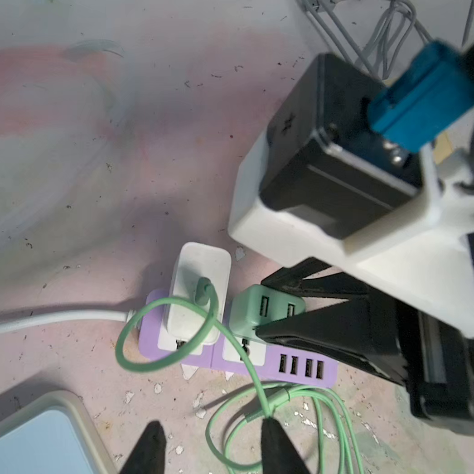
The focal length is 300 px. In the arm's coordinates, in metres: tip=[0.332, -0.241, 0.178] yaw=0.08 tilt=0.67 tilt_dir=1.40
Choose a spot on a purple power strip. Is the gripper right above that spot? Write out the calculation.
Purple power strip: at (281, 357)
Where the gripper would land: (174, 353)
Gap right in the picture ~ 0.074 m
Gap up in the picture ~ 0.000 m
Picture right, in the arm's axes = (cos(yaw), sin(yaw)) = (cos(0.08), sin(0.08)) = (0.997, 0.080)
Picture up, in the arm's axes = (-sin(yaw), cos(yaw)) = (-0.080, 0.997)
Move = gap right * picture right + gap up * picture up = 0.074 * (0.997, 0.080) + 0.000 * (-0.080, 0.997) = (0.074, 0.006) m
New position = tip + move = (0.332, -0.241) + (0.074, 0.006) = (0.406, -0.235) m
Length of the move = sqrt(0.074**2 + 0.006**2) = 0.074 m
Lined up (within 0.02 m)? 0.074 >= 0.02, so no
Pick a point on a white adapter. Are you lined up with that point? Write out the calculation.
White adapter: at (202, 261)
Where the gripper would land: (174, 353)
Gap right in the picture ~ 0.013 m
Gap up in the picture ~ 0.062 m
Picture right, in the arm's axes = (cos(yaw), sin(yaw)) = (cos(0.08), sin(0.08)) = (0.997, 0.080)
Picture up, in the arm's axes = (-sin(yaw), cos(yaw)) = (-0.080, 0.997)
Move = gap right * picture right + gap up * picture up = 0.013 * (0.997, 0.080) + 0.062 * (-0.080, 0.997) = (0.008, 0.063) m
New position = tip + move = (0.332, -0.241) + (0.008, 0.063) = (0.340, -0.178) m
Length of the move = sqrt(0.008**2 + 0.063**2) = 0.064 m
Lined up (within 0.02 m)? 0.064 >= 0.02, so no
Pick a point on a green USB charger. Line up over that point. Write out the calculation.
Green USB charger: at (259, 306)
Where the gripper would land: (174, 353)
Gap right in the picture ~ 0.049 m
Gap up in the picture ~ 0.034 m
Picture right, in the arm's axes = (cos(yaw), sin(yaw)) = (cos(0.08), sin(0.08)) = (0.997, 0.080)
Picture up, in the arm's axes = (-sin(yaw), cos(yaw)) = (-0.080, 0.997)
Move = gap right * picture right + gap up * picture up = 0.049 * (0.997, 0.080) + 0.034 * (-0.080, 0.997) = (0.046, 0.038) m
New position = tip + move = (0.332, -0.241) + (0.046, 0.038) = (0.378, -0.203) m
Length of the move = sqrt(0.046**2 + 0.038**2) = 0.060 m
Lined up already (within 0.02 m)? 0.060 >= 0.02, so no
